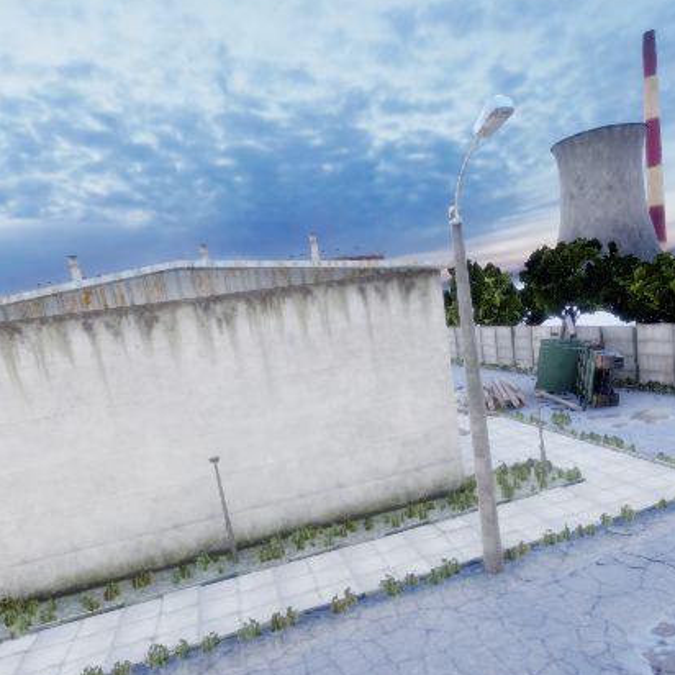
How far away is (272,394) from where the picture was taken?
54.7 ft

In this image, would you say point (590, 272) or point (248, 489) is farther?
point (590, 272)

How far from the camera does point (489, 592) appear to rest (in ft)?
37.7

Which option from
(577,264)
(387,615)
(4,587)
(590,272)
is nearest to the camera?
(387,615)

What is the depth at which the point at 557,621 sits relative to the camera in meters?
9.93

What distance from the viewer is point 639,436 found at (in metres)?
21.0

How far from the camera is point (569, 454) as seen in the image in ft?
66.4

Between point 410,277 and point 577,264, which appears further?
point 577,264

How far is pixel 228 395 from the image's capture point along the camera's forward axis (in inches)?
646

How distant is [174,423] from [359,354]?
6067mm

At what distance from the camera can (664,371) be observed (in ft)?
94.5

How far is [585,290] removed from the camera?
142ft

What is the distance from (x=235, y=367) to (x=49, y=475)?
5.95 meters

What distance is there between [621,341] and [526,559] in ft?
78.3

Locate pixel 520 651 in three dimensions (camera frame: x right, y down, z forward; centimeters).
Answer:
(358, 614, 927)

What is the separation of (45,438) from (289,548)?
7.63m

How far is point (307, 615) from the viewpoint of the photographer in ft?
39.4

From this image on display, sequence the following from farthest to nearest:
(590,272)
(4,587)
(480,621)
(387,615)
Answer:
(590,272) → (4,587) → (387,615) → (480,621)

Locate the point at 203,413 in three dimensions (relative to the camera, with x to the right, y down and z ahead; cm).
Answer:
(-398, 238, 1626)

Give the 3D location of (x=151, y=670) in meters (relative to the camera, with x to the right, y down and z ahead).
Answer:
(-4.02, 7.24, 10.99)

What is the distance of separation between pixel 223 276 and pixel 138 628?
9.84 meters

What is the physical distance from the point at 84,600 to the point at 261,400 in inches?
290

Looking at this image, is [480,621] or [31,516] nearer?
[480,621]
